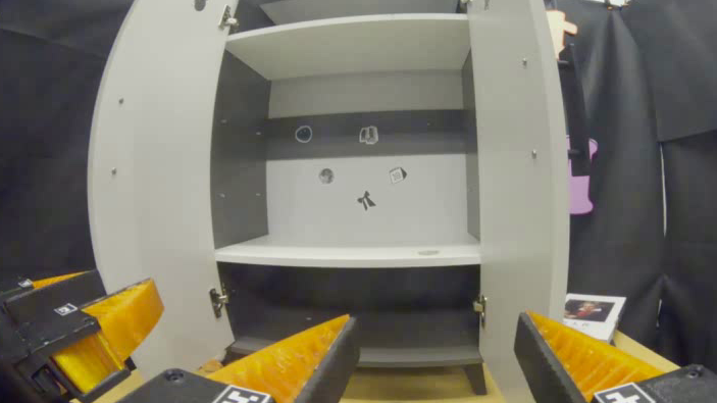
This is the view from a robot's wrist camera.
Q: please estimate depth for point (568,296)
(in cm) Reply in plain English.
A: Looking through the camera, point (568,296) is about 72.3 cm away.
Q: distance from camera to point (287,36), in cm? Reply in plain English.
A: In camera coordinates, point (287,36) has a depth of 54.4 cm.
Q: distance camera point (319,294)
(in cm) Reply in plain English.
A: Point (319,294) is at a depth of 76.2 cm.
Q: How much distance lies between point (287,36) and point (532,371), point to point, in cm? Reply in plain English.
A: The actual distance between point (287,36) and point (532,371) is close to 65.7 cm.
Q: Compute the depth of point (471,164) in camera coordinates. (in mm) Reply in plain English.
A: From where the picture was taken, point (471,164) is about 649 mm away.
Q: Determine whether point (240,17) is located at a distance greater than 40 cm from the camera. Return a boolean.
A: true
